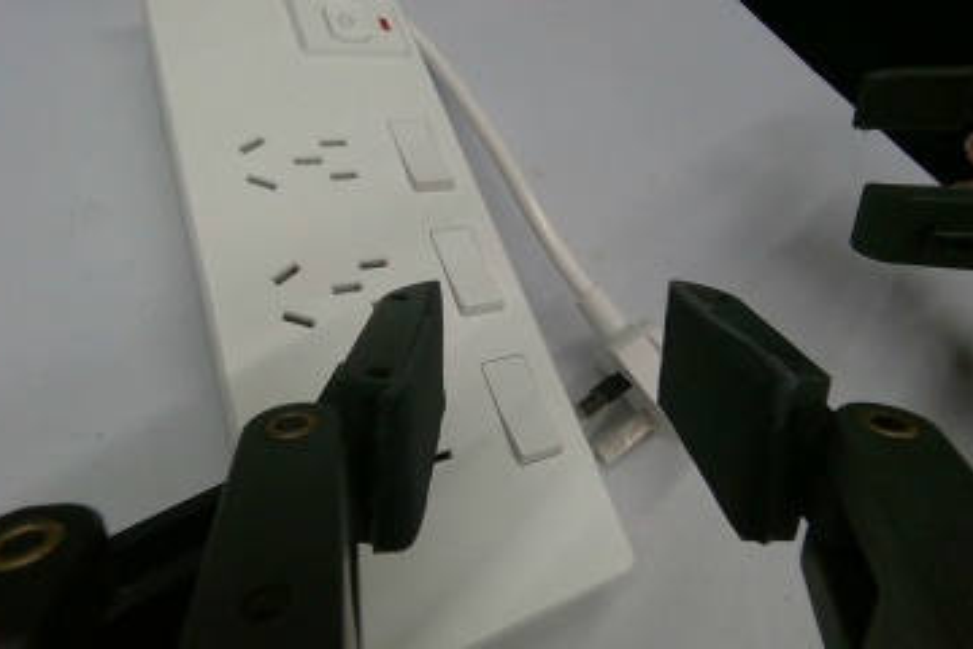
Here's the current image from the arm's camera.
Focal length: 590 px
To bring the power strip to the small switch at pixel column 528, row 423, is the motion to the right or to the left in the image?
right
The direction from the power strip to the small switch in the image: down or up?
down
